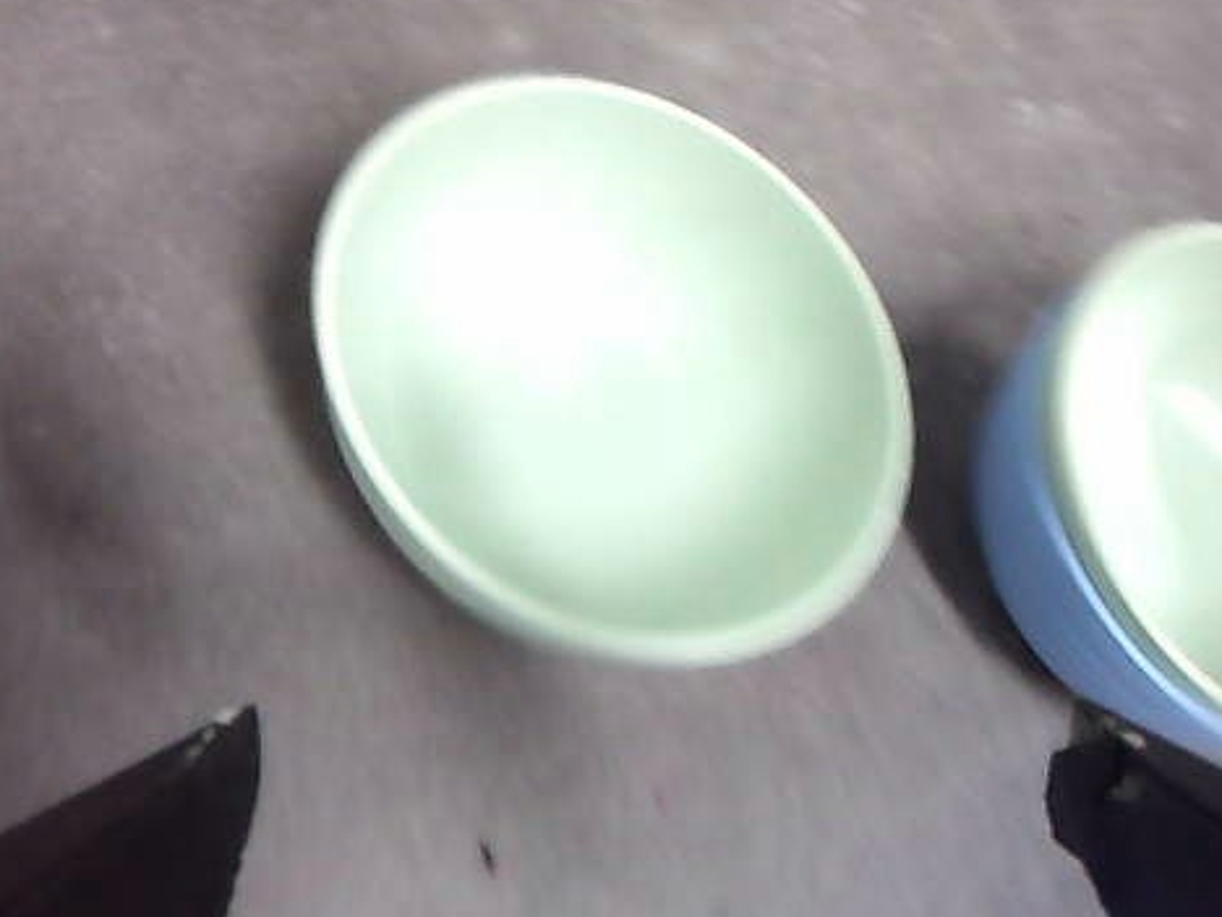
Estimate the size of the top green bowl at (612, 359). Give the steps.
Physical size ≈ 13.8 cm
Edge pixels: (314, 320), (909, 419)
Size in the image = √((909 - 314)² + (419 - 320)²) = 603 px
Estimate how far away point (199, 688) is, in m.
0.250
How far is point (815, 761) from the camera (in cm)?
30.4
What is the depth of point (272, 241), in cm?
29.6
